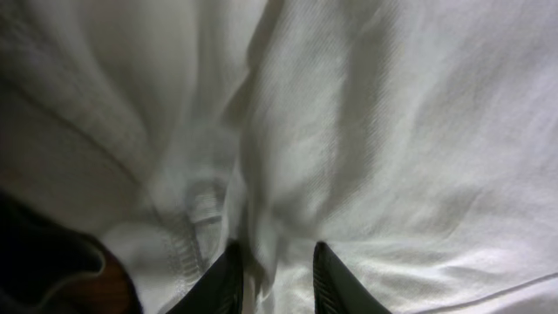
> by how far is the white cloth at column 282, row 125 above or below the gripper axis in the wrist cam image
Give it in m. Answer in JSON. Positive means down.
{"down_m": -0.046}
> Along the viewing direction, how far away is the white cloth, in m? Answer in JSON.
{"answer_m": 0.077}
